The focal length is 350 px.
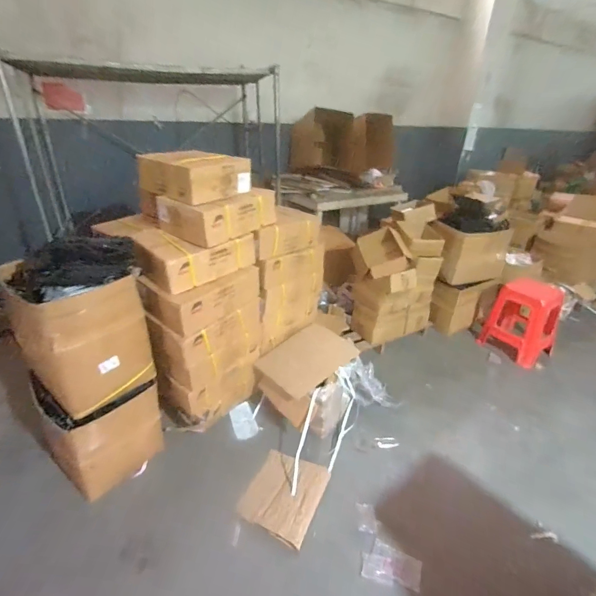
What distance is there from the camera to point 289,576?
140.8 cm

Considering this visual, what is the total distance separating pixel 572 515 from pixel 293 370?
145.6 cm

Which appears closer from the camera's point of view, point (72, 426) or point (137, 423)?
point (72, 426)

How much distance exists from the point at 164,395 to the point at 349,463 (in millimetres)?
954

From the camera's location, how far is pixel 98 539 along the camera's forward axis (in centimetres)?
143.6

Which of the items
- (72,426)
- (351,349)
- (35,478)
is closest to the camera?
(72,426)

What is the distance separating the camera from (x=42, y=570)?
1.292 meters

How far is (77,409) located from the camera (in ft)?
4.537

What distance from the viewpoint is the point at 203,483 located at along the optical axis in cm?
180.1

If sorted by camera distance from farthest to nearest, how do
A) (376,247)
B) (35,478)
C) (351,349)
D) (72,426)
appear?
1. (376,247)
2. (351,349)
3. (35,478)
4. (72,426)

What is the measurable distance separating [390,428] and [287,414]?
561mm

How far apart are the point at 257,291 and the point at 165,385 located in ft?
2.018

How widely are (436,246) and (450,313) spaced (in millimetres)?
546

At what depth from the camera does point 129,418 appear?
157.8cm

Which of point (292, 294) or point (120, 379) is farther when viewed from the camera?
point (292, 294)

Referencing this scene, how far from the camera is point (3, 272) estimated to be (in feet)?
4.589

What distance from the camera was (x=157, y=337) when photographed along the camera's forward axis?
1.539 meters

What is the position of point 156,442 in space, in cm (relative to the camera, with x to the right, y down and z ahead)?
(-68.4, 69.2, 169.3)

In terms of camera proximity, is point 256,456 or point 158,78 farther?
point 158,78

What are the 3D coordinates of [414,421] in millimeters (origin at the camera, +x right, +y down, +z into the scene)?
(631, 670, 1947)

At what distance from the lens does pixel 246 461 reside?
1.845 meters

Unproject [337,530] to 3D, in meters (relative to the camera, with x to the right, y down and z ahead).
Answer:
(0.161, 0.950, 1.480)

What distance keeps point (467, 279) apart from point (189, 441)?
2.212m
